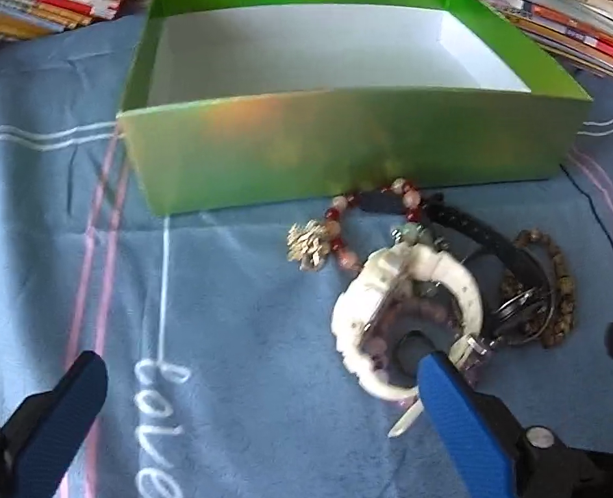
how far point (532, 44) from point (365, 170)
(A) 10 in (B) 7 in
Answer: (B) 7 in
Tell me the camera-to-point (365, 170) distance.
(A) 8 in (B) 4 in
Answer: (A) 8 in
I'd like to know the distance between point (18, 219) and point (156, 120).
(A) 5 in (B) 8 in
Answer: (A) 5 in
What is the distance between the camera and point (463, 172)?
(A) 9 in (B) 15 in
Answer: (A) 9 in
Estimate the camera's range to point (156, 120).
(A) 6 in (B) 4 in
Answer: (A) 6 in
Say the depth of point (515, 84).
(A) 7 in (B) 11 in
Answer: (B) 11 in
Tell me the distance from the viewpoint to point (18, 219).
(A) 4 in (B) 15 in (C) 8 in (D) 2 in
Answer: (C) 8 in
